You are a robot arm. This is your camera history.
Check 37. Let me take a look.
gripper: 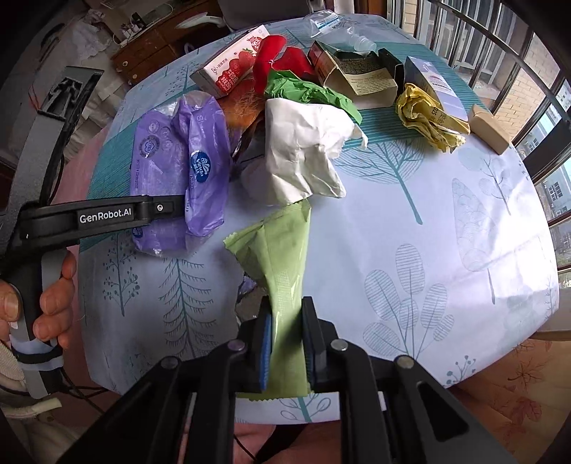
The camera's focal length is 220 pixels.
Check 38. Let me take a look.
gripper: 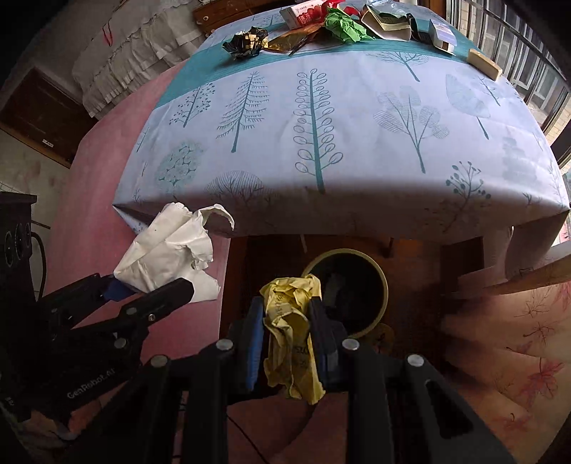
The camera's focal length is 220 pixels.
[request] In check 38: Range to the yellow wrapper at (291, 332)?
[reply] 10.8 cm
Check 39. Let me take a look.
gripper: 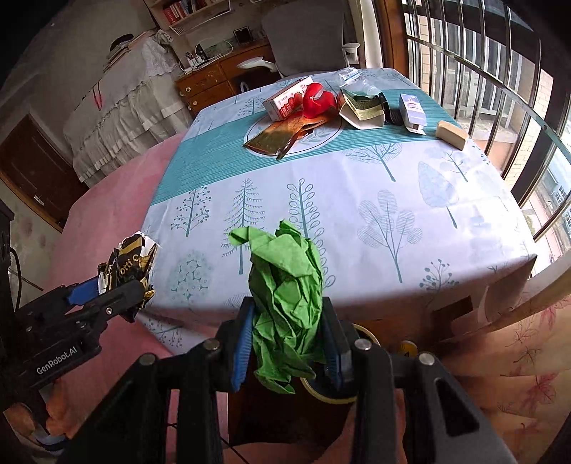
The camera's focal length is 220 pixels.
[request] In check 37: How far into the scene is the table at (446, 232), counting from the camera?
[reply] 14.3 cm
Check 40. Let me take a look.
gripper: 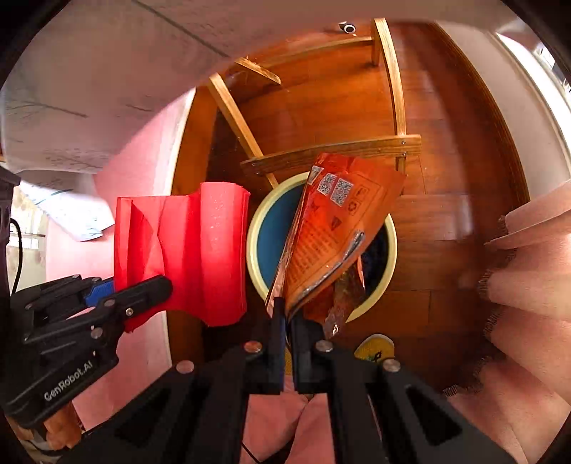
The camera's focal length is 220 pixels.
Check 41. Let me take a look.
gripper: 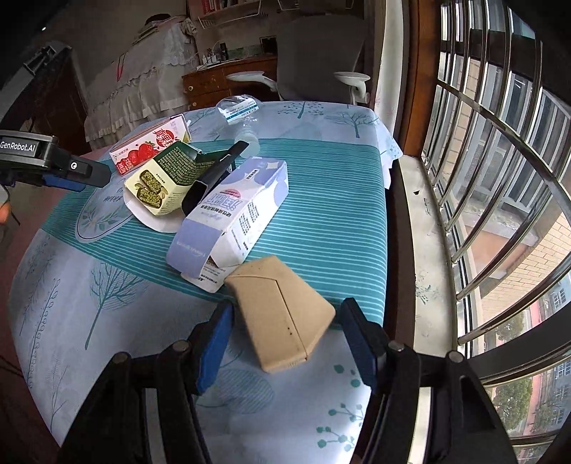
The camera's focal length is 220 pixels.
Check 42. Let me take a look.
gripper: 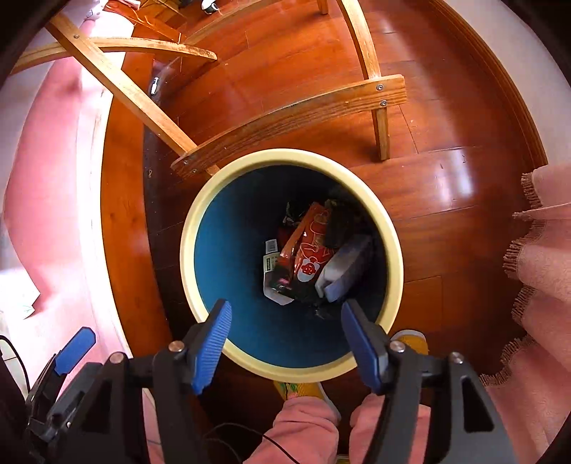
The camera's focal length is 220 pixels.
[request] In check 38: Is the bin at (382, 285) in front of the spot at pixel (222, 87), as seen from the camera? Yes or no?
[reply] no
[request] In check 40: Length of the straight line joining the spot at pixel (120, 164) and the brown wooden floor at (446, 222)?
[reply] 73.6 cm
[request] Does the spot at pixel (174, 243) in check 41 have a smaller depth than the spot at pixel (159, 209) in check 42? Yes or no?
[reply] yes
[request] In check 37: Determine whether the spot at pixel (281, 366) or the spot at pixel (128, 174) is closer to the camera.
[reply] the spot at pixel (281, 366)
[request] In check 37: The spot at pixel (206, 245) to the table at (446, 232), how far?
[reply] 20.6 cm
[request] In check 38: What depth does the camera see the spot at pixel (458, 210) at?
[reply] 15.7 cm
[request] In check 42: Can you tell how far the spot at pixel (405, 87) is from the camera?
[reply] 20.8 cm
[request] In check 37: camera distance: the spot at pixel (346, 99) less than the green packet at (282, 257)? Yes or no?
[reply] no
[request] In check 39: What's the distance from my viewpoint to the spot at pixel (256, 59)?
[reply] 86.4 cm
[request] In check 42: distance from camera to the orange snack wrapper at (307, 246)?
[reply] 31.7 cm
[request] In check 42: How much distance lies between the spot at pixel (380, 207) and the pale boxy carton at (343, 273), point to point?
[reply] 16.0 cm
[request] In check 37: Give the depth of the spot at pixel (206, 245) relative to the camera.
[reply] 18.4 cm
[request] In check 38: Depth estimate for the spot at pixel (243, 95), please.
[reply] 22.9 cm
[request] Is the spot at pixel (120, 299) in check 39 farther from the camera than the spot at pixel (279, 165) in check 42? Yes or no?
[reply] no
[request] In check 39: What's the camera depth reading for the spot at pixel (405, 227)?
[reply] 22.2 cm
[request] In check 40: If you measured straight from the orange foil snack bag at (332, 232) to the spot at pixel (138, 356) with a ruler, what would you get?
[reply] 44.5 cm
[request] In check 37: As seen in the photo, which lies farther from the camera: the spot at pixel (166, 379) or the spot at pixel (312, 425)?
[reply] the spot at pixel (312, 425)
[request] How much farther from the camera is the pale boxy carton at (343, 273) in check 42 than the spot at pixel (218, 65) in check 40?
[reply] 21.2 cm
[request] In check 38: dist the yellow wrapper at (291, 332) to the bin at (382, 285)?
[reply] 47.2 cm
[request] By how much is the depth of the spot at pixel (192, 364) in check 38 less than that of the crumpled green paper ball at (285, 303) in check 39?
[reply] 2.6 cm
